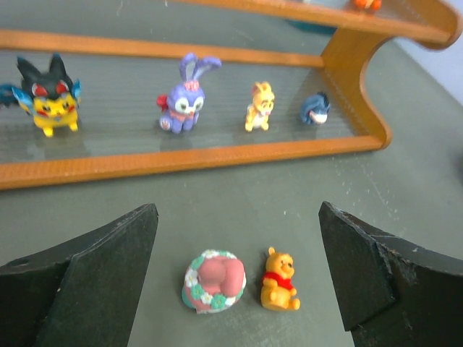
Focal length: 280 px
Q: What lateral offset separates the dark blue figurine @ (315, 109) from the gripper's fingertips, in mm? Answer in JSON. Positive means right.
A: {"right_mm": 95}
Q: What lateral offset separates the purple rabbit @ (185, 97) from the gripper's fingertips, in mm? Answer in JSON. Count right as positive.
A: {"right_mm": -48}
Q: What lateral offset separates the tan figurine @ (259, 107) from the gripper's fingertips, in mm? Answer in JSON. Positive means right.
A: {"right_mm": 24}
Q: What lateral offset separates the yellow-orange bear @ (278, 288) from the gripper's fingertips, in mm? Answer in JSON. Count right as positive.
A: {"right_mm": 35}
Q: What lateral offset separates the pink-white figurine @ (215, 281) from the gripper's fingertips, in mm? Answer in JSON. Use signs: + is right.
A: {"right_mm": -13}
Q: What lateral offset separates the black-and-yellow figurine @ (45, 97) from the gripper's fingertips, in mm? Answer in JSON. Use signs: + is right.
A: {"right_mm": -146}
